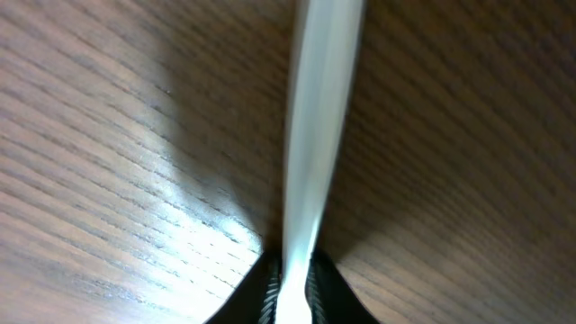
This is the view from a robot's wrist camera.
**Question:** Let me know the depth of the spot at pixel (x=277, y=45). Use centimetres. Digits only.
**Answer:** 6.4

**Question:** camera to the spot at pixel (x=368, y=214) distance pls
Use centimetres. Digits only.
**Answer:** 8.6

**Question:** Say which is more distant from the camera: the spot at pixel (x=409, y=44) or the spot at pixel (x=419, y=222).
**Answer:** spot at pixel (x=419, y=222)

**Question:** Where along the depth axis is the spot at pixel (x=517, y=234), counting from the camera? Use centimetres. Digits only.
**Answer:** 9.0

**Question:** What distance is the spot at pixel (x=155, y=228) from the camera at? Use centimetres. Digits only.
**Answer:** 8.9

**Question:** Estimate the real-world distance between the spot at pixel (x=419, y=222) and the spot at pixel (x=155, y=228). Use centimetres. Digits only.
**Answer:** 8.0

